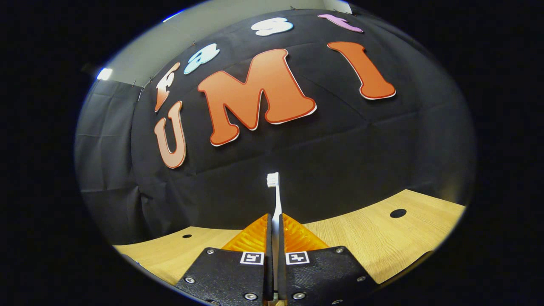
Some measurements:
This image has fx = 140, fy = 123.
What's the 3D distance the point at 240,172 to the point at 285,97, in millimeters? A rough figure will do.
Just about 296 millimeters.
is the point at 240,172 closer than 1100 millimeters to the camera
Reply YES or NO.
YES.
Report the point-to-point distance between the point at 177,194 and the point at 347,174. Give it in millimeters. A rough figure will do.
Roughly 739 millimeters.
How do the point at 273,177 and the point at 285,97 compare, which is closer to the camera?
I'd say the point at 273,177.
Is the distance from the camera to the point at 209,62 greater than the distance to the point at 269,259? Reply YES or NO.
YES.
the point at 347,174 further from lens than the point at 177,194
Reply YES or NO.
NO.
